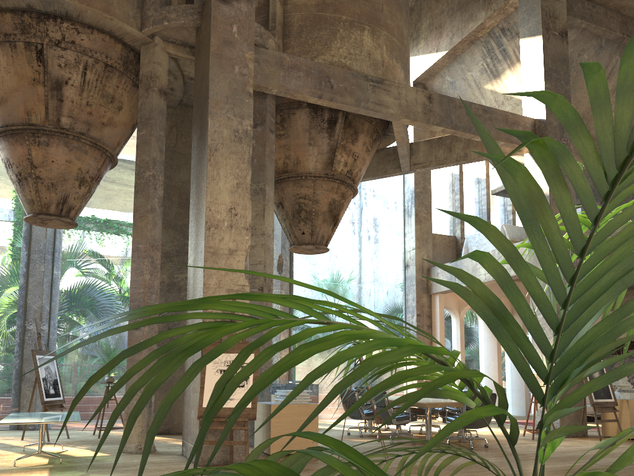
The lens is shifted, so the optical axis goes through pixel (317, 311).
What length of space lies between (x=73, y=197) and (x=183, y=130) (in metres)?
2.83

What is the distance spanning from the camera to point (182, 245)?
10.5m

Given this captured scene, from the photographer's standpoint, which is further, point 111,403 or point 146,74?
point 111,403

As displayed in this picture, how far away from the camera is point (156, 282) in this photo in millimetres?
8354

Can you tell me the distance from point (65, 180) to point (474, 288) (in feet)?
31.2

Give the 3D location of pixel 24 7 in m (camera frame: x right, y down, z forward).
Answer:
(-4.18, -4.35, 7.78)

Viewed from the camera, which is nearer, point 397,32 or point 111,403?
point 397,32

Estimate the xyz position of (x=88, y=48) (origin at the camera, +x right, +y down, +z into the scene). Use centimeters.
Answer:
(-347, -401, 828)

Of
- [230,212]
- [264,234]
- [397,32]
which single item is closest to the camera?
[230,212]

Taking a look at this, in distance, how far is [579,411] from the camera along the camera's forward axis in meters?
10.4

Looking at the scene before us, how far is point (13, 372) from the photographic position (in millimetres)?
34113

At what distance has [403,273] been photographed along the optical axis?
50678 mm

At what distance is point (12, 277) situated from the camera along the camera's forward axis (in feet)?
121

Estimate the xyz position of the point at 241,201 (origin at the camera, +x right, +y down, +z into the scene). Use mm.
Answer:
(-1020, -1497, 7379)

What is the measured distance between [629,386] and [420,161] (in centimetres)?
3424

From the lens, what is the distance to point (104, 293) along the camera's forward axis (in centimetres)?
3962

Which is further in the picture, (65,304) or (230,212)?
(65,304)

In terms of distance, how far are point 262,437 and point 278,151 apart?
5.39 m

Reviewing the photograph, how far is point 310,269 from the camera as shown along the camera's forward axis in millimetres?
55458

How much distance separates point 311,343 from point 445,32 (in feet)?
51.5

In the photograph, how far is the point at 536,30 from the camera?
440 inches

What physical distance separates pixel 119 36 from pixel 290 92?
108 inches

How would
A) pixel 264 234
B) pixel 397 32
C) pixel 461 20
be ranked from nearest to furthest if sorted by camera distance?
pixel 264 234, pixel 397 32, pixel 461 20
